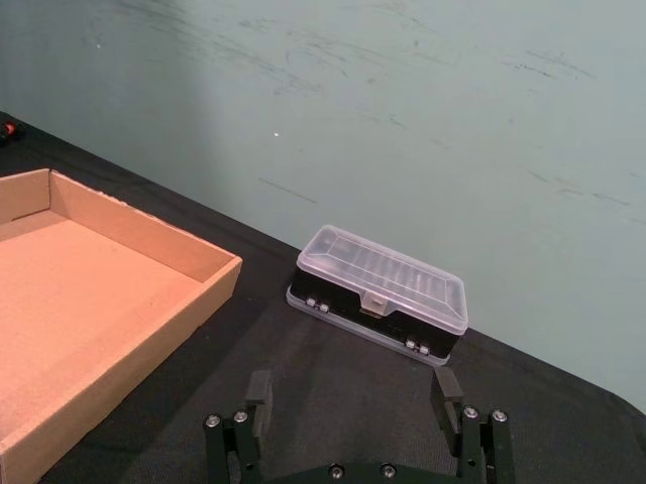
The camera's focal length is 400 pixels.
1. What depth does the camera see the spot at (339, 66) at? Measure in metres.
0.629 m.
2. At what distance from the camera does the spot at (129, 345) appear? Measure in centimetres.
21.3 cm.
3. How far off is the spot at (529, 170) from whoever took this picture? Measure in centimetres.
58.8 cm.
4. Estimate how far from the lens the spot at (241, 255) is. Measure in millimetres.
412 mm.
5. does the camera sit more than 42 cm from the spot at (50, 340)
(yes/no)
No.
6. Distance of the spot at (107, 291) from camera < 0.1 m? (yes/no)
No.
